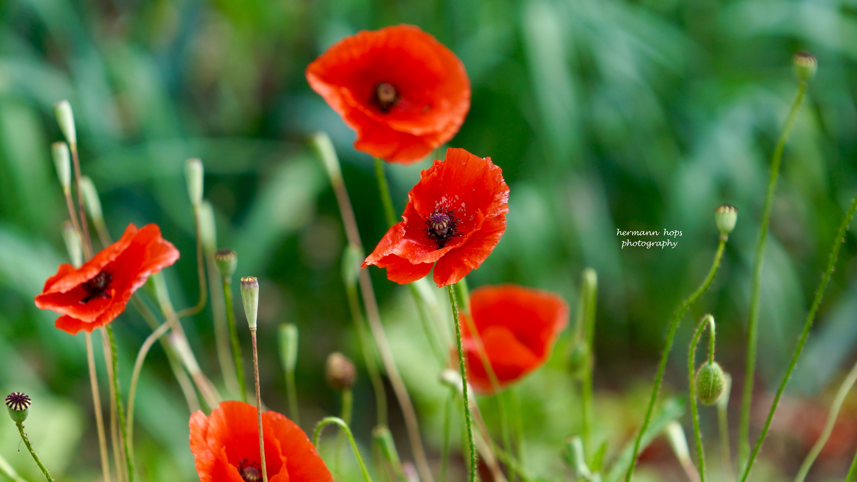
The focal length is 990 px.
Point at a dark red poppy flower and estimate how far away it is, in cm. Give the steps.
Position in the image: (393, 90)
Opposite edges: (316, 59), (464, 119)
Span in pixels = √((464 - 316)² + (119 - 59)²) = 160 px
Real span ≈ 7.3 cm
Depth = focal length · real span / span in pixels = 990 · 7.3 / 160 = 45.2 cm
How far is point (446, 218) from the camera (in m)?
0.383
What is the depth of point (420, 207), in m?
0.382
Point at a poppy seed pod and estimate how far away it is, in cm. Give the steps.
Position in the image: (250, 299)
Opposite edges: (248, 276), (252, 330)
Span in pixels = √((252 - 248)² + (330 - 276)²) = 54 px
Real span ≈ 1.8 cm
Depth = focal length · real span / span in pixels = 990 · 1.8 / 54 = 33.0 cm
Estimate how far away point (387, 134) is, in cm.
43.2
